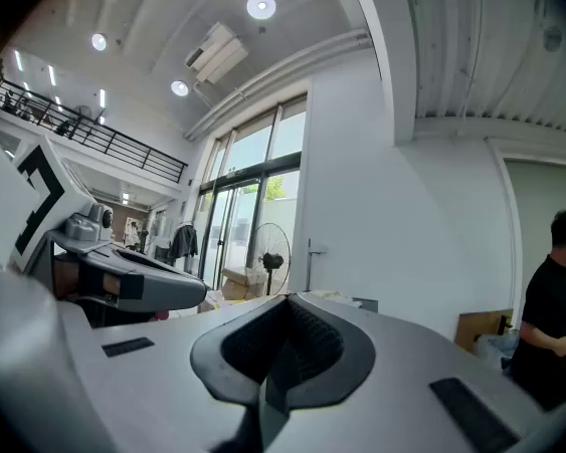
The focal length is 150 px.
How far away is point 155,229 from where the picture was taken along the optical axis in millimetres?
3815

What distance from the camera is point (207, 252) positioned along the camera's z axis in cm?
307.8

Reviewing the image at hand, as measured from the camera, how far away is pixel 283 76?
226.0 cm

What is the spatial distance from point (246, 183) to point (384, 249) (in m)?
2.443

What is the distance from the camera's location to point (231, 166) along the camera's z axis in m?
3.188

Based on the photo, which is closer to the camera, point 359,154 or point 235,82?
point 359,154

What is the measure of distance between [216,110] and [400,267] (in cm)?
476.5

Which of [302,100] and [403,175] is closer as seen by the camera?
[403,175]

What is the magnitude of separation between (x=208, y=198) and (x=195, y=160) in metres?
1.470

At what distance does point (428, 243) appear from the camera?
987 mm

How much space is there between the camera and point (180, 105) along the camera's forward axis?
3235mm

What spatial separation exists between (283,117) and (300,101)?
47.9cm

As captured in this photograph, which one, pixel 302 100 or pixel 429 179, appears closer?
pixel 429 179

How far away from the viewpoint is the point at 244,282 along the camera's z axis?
1.751 m

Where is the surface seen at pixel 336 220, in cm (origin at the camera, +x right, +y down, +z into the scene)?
(53.7, -5.8, 148.0)

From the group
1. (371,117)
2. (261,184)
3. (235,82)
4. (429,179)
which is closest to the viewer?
(429,179)

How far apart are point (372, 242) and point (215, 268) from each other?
2.709 m

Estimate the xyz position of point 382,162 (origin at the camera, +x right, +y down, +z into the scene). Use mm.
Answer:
(1015, -654, 1297)

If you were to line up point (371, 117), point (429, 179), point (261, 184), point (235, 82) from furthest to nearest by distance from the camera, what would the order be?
1. point (235, 82)
2. point (261, 184)
3. point (371, 117)
4. point (429, 179)

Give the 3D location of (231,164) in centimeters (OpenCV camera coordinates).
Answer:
(-117.9, -140.3, 322.9)

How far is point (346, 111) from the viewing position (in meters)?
1.602

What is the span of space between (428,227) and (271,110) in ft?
11.774

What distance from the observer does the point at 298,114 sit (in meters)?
2.480
